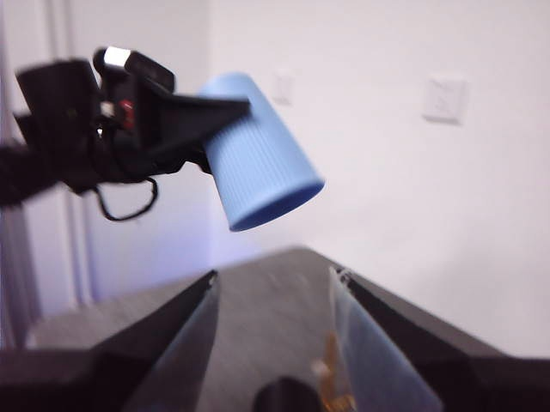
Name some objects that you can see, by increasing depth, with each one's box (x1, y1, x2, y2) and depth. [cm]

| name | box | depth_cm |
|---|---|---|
| white wall switch | [423, 75, 467, 124] | 78.1 |
| white wall switch | [272, 70, 294, 106] | 112.4 |

